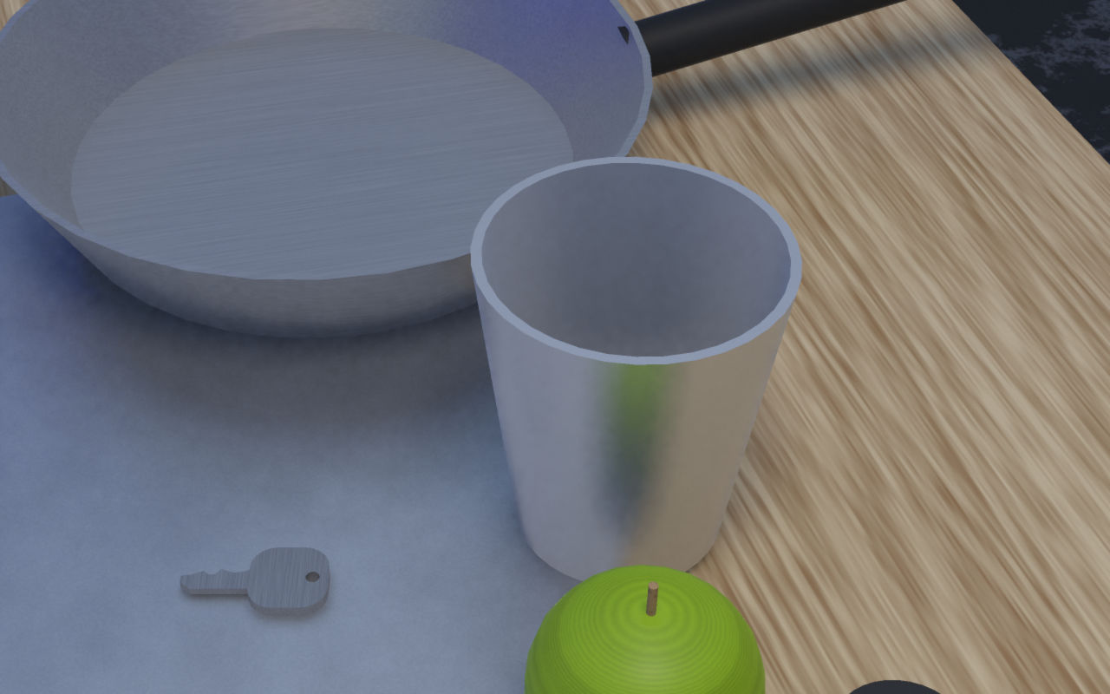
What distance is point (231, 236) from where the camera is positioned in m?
0.651

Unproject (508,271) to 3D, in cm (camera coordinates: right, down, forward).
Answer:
(-1.3, -2.1, 52.2)

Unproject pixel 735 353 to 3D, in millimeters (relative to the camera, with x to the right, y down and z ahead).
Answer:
(46, 2, 470)

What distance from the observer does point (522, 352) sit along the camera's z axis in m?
0.477

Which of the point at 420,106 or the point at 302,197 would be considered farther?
the point at 420,106

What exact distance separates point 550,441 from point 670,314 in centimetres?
7.4

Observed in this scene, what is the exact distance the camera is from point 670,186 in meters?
0.529

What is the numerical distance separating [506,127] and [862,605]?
25.5 cm

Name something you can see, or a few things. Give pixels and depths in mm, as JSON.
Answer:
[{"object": "pan", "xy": [327, 136], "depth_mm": 698}, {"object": "key", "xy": [272, 581], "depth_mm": 532}]

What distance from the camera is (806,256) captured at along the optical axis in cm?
66.2

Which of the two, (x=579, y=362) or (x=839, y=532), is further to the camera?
(x=839, y=532)

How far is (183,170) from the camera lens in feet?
2.231

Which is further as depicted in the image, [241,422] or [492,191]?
[492,191]

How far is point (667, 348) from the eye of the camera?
559 millimetres

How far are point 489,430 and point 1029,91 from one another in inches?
11.68

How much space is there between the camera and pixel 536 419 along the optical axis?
494 millimetres

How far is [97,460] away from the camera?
22.54 inches

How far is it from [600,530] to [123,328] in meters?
0.196
